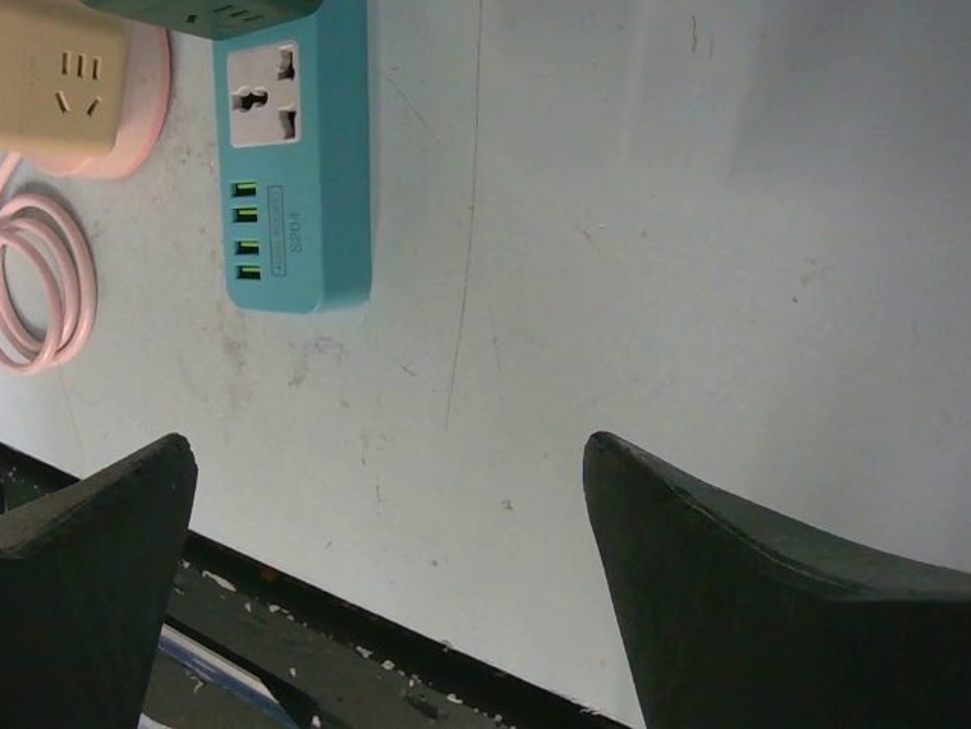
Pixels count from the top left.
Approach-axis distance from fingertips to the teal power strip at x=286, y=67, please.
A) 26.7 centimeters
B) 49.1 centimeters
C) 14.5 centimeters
C)
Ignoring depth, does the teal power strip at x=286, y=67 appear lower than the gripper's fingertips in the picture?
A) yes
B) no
B)
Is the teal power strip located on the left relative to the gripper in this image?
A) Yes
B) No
A)
